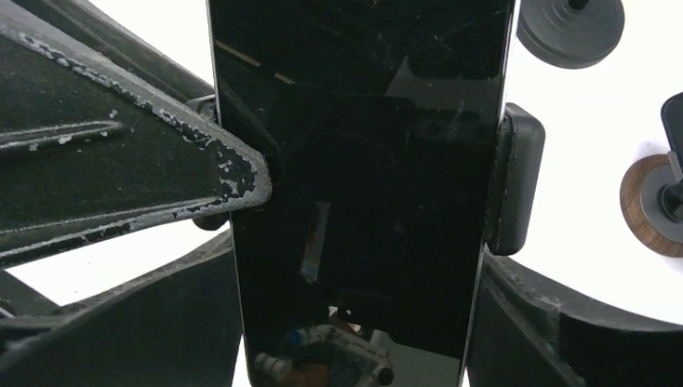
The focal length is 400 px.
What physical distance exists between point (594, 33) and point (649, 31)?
0.256ft

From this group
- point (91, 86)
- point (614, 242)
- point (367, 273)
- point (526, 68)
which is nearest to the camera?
point (91, 86)

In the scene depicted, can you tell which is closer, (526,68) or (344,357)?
(344,357)

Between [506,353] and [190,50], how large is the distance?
0.35 meters

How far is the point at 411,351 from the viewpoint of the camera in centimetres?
11.4

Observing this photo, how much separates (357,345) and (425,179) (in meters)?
0.05

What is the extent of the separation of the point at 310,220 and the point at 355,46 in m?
0.04

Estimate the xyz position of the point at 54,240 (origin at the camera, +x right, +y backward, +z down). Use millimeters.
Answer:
(-61, -88, 10)

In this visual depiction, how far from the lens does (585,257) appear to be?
13.12 inches

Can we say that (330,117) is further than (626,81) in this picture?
No

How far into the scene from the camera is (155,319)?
77mm

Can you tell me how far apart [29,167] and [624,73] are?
1.517ft

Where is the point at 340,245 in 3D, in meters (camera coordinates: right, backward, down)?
(0.000, -0.106, 0.014)

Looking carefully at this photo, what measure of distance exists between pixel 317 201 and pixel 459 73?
46 mm

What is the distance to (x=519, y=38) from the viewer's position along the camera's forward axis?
0.38m

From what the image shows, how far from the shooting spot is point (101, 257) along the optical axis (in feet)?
1.03

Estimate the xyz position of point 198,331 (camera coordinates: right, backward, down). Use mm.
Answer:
(-34, -97, 33)

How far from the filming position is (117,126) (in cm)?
8.7

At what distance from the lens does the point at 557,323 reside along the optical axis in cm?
6.9

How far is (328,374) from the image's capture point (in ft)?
0.40

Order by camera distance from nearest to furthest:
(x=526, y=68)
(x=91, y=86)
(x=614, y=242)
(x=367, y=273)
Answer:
(x=91, y=86) → (x=367, y=273) → (x=614, y=242) → (x=526, y=68)

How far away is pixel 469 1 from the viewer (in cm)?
8.2

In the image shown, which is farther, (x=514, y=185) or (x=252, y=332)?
(x=252, y=332)
